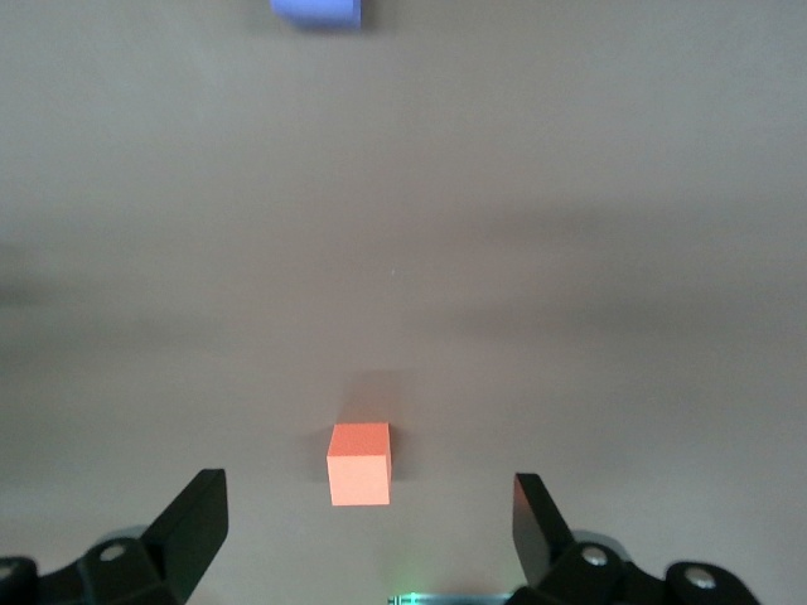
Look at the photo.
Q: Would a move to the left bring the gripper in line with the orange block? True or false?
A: true
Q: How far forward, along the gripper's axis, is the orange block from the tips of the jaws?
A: around 31 centimetres
